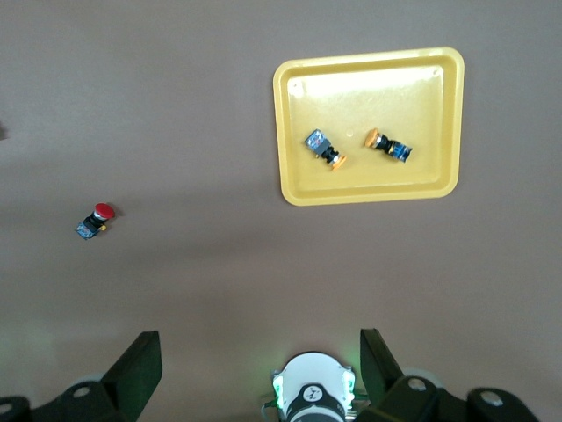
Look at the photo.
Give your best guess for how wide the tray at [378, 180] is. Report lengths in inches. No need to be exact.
Looks like 13 inches.
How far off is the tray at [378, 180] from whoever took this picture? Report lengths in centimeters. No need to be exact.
It's roughly 66 centimeters from the lens.
